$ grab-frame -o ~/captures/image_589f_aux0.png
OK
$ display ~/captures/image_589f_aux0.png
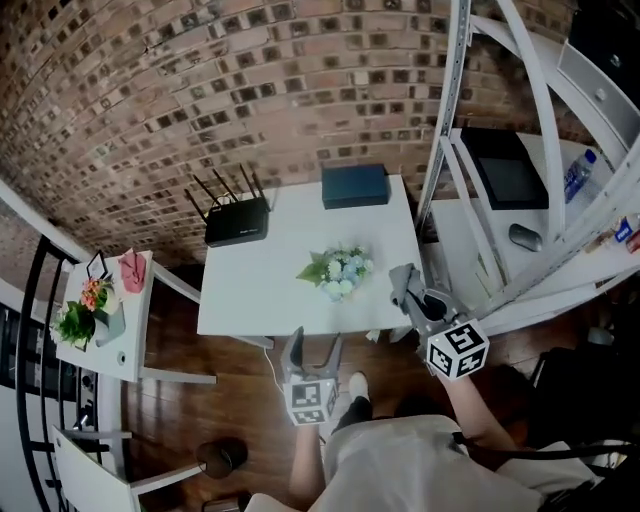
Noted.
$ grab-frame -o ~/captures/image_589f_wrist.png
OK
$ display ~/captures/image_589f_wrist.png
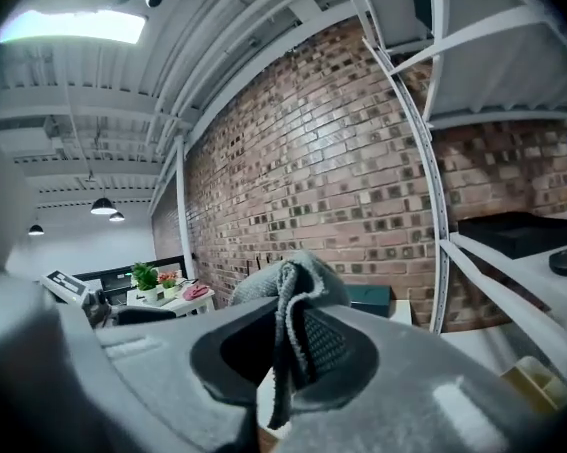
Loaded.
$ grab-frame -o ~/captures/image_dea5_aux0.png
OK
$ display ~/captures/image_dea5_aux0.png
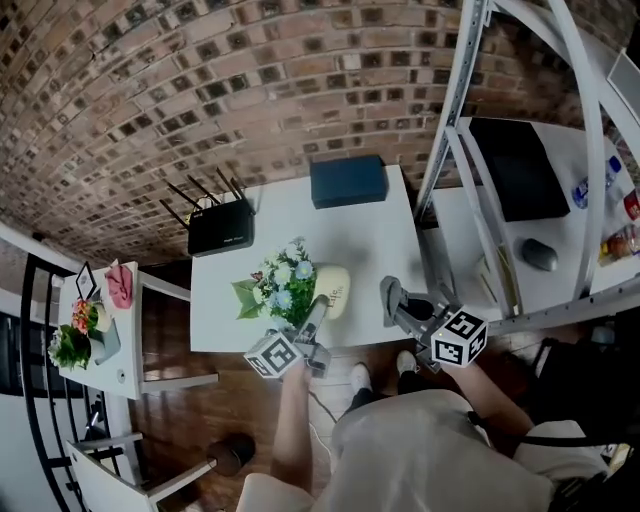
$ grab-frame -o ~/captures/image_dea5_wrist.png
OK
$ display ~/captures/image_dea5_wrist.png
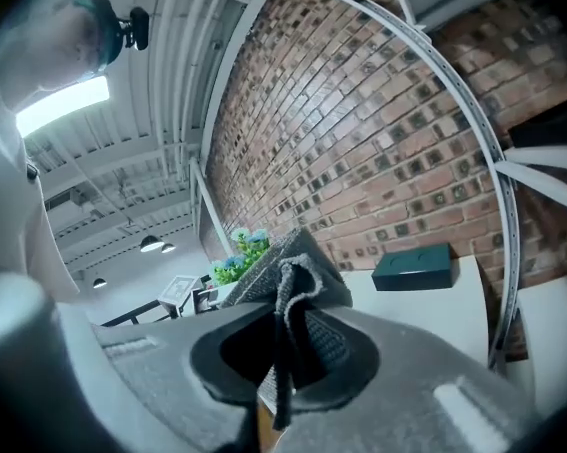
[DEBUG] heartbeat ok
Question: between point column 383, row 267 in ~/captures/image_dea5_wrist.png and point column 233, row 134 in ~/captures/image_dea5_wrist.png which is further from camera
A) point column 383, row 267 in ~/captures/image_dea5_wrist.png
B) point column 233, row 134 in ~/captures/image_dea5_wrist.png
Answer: B)

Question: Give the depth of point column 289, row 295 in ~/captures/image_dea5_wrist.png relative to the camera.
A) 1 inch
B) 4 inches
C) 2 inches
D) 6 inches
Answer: B)

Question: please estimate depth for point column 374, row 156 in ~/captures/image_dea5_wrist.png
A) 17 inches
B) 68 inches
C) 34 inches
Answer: A)

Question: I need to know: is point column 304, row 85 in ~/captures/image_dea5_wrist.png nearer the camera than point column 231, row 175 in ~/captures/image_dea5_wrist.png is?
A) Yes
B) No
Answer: A)

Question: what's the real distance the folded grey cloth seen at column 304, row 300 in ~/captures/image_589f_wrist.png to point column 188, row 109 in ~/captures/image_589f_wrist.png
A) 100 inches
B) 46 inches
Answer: A)

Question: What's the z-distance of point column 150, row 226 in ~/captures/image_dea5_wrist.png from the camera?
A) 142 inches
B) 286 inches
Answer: A)

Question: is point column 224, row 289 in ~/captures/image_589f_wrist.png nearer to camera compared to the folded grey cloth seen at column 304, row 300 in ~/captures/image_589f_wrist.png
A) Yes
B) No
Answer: B)

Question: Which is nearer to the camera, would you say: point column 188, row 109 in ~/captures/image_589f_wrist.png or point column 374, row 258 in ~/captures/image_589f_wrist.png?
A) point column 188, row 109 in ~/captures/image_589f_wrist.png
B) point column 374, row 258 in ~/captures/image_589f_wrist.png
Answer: B)

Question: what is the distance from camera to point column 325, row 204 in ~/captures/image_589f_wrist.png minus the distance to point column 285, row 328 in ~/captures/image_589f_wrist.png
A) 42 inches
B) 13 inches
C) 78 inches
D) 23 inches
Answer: D)

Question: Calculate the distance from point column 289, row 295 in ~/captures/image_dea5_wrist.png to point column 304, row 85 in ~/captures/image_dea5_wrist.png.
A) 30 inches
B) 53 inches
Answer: A)

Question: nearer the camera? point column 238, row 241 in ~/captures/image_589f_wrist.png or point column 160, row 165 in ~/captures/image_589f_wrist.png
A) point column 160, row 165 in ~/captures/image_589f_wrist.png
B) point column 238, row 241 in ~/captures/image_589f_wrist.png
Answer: B)

